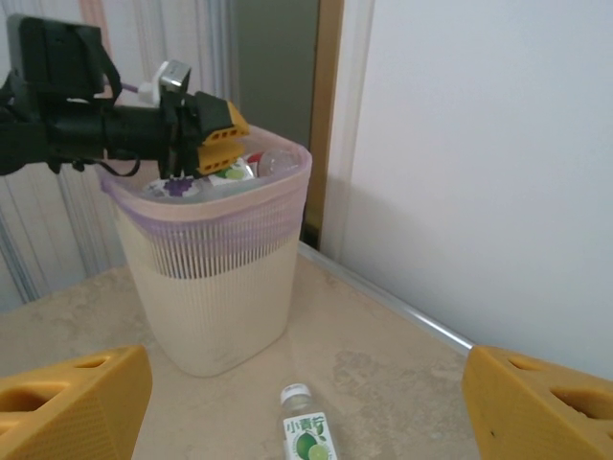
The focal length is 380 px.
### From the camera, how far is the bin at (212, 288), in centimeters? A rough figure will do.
47 cm.

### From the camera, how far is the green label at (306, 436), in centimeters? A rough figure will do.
45 cm.

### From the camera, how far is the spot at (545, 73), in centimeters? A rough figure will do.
49 cm.

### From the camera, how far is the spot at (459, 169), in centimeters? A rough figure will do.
62 cm.

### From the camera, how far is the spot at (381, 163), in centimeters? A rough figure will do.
73 cm.

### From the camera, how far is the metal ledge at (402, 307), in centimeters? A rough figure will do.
71 cm.

